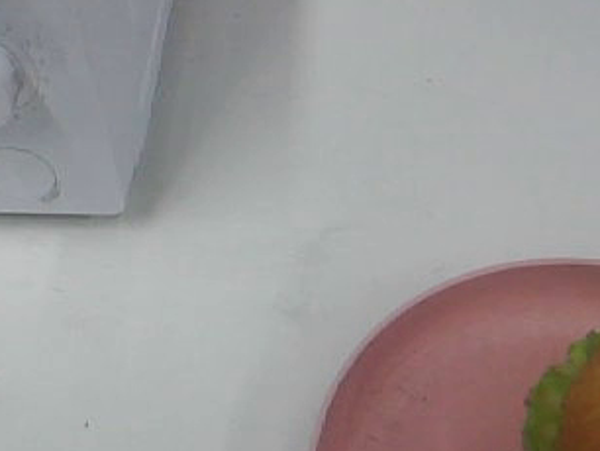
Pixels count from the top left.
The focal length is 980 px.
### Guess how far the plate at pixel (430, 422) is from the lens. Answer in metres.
Roughly 0.396 m.

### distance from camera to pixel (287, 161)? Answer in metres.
Roughly 0.495 m.

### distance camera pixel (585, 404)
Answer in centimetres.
Roughly 32.1 cm.

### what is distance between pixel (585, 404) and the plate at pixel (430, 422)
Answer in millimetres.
Roughly 87 mm.

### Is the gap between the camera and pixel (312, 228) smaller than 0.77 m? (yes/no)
Yes.

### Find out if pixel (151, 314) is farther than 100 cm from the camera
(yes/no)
No.

